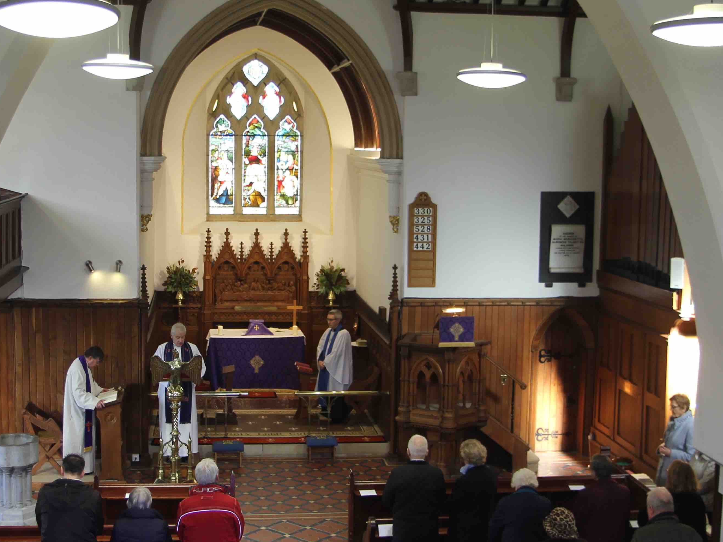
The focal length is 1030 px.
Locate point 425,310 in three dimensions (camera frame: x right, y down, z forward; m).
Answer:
(0.78, 0.48, 12.77)

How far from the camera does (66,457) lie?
22.7 feet

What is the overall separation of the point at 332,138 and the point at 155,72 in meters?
5.95

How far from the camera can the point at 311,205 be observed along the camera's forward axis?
17945 mm

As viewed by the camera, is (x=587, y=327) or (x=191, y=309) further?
(x=191, y=309)

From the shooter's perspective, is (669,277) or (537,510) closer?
(537,510)

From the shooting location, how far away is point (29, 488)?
9.78 meters

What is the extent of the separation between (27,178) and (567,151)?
21.4 feet

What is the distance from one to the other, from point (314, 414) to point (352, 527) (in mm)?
5020

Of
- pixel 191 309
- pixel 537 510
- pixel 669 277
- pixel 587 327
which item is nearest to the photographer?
pixel 537 510

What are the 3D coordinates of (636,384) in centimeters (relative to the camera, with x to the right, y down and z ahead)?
(313, 130, 1202)

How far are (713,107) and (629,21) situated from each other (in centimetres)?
72

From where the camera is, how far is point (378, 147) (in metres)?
14.4

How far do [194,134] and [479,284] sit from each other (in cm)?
689

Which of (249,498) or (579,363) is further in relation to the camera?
(579,363)

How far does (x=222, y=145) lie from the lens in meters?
17.8

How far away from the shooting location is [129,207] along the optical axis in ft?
39.1

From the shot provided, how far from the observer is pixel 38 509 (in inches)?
251

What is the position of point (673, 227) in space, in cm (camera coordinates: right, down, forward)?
(322, -45, 1093)

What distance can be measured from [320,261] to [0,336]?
6915 mm

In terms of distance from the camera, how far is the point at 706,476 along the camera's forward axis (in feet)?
27.3

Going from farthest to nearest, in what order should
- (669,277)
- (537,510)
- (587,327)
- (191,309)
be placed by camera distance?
(191,309), (587,327), (669,277), (537,510)

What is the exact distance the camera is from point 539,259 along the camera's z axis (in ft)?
42.4
